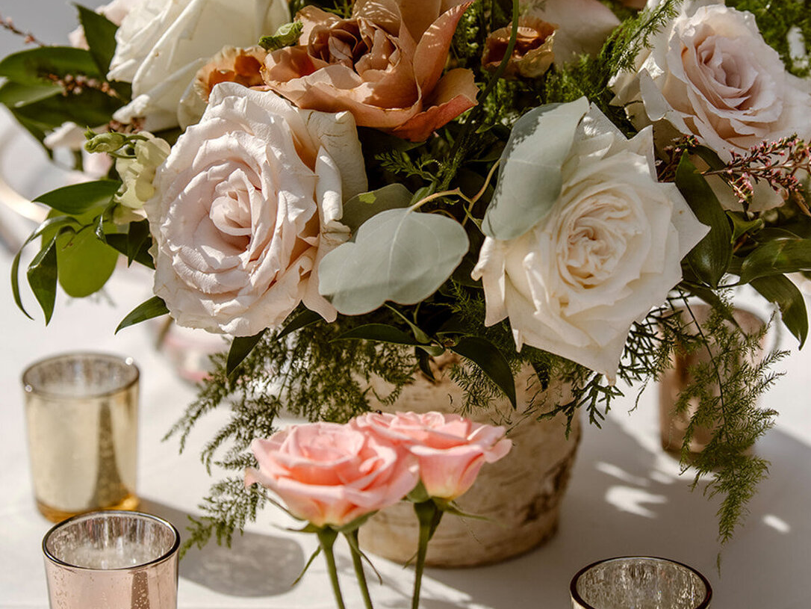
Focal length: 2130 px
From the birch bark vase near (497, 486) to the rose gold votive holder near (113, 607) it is 177 mm.
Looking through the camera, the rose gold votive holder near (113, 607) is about 792 mm away.
